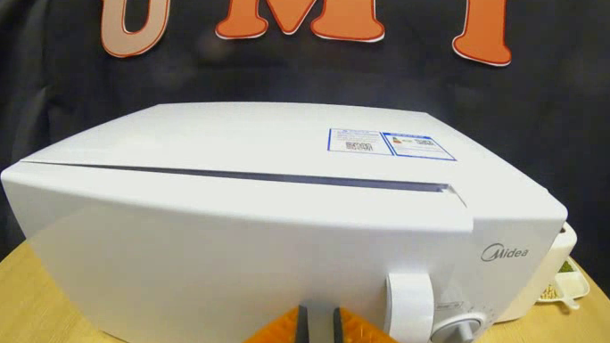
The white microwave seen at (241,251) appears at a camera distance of 5 inches.
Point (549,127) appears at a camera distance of 21 inches.
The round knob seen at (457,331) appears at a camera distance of 6 inches.
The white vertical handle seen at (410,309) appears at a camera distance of 4 inches.
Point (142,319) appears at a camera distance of 7 inches.
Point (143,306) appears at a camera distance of 7 inches.
